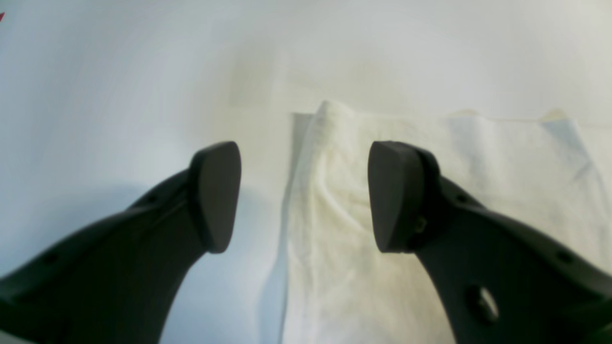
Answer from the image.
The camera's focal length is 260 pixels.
Query: Compare pixel (398, 331) with pixel (527, 28): which one is closer to the camera?
Result: pixel (398, 331)
Query: Camera-to-T-shirt seen at (334, 267) range? Round it.
Result: 0.17 m
Query: Which is the more distant of pixel (187, 188) and pixel (443, 38)?
Result: pixel (443, 38)
Query: how much behind pixel (341, 208) is pixel (557, 88)
Round it.
Result: 0.03 m
